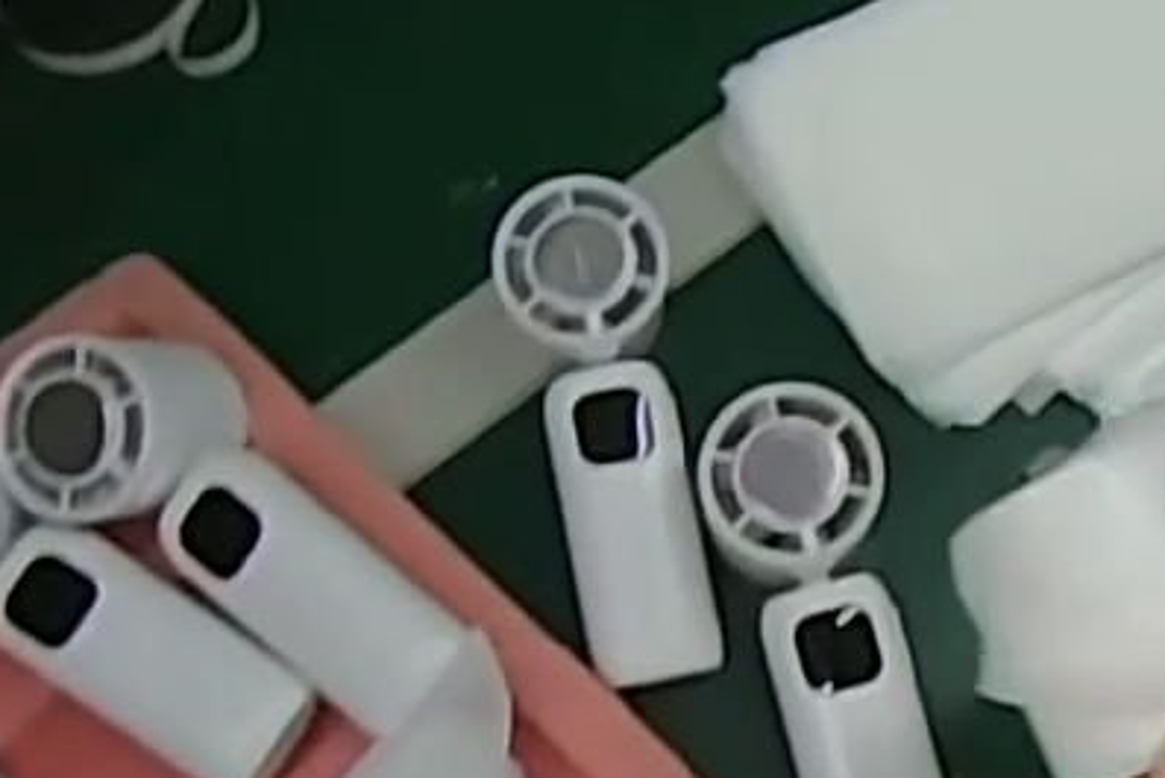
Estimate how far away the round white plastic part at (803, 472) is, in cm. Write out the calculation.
Endpoints: (790, 381), (790, 587)
Real span ≈ 6.0 cm
Span in the image = 587 - 381 = 206 px
Focal length ≈ 1790 px
Depth = focal length × real span / span in the image = 1790 × 6.0 / 206 = 52.1 cm
